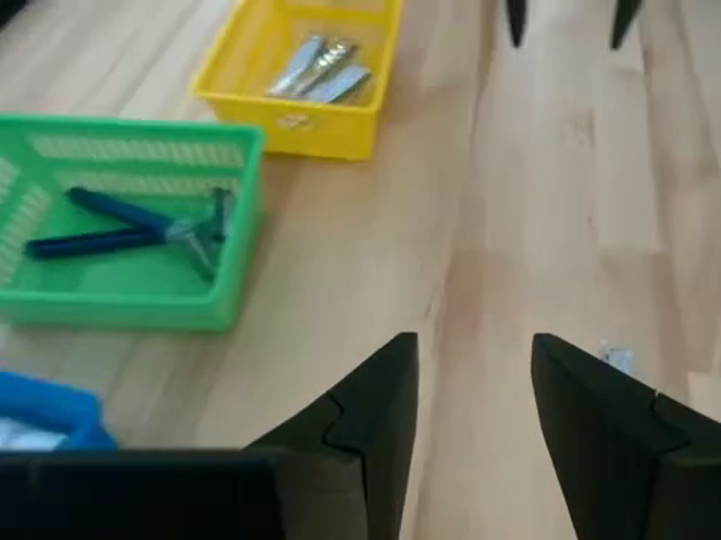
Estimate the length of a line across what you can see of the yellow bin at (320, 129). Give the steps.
Physical span ~ 11.4 cm
Edges: (206, 60), (388, 82)
Span in pixels = sqrt((388 - 206)**2 + (82 - 60)**2) = 183 px
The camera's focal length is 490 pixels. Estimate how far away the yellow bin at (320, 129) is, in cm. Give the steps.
Depth = focal length * physical span / span in pixels = 490 * 11.4 / 183 = 30.5 cm
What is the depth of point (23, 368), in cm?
25.0
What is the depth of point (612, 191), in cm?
33.7
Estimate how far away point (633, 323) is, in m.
0.28
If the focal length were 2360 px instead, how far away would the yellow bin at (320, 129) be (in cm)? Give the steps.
Depth = focal length * physical span / span in pixels = 2360 * 11.4 / 183 = 147.0 cm
